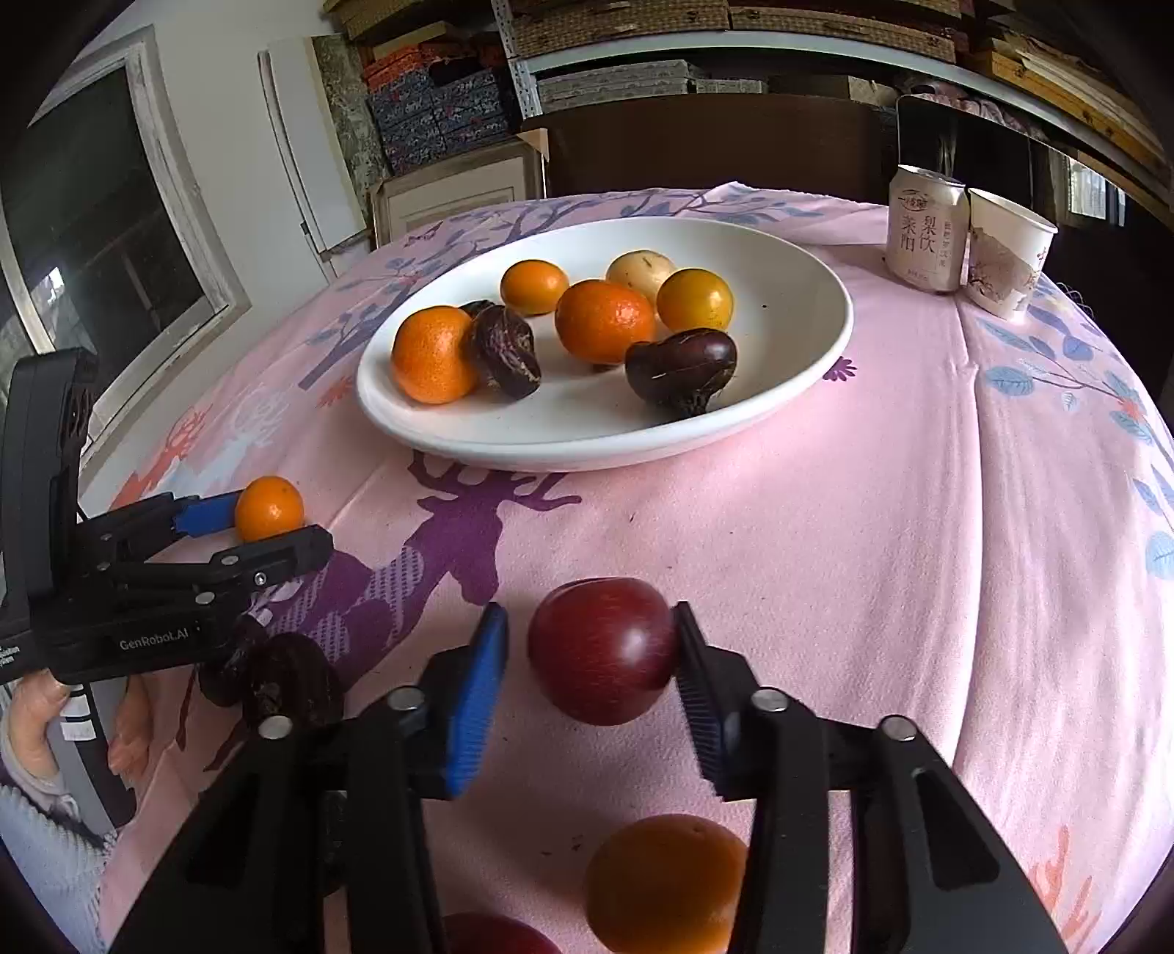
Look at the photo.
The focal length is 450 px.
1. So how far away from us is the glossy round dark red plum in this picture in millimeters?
Roughly 96 mm.
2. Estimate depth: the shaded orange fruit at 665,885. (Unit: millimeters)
Roughly 62 mm.
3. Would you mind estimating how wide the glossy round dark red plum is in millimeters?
Roughly 36 mm.
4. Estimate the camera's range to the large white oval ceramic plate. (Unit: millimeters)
Roughly 207 mm.
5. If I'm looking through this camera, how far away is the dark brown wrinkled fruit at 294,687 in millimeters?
Roughly 113 mm.
